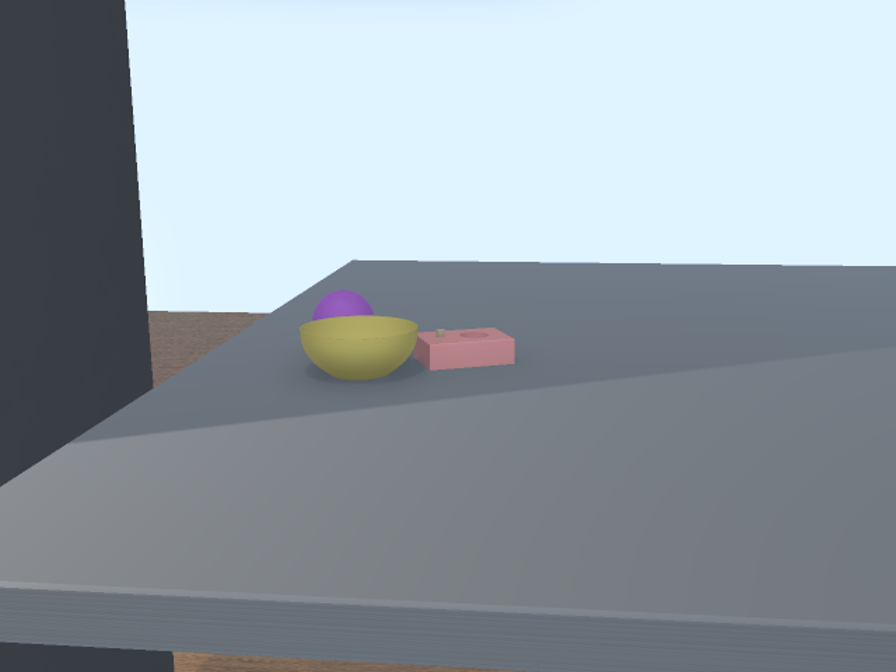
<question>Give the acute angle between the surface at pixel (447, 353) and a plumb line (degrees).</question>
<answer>0</answer>
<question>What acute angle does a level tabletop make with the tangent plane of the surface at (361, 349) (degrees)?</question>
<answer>81</answer>
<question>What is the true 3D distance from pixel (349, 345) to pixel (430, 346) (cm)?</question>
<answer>8.4</answer>
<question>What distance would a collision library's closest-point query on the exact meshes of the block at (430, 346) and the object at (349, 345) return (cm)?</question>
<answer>1.1</answer>
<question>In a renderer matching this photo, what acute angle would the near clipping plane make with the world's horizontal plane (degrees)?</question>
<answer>78</answer>
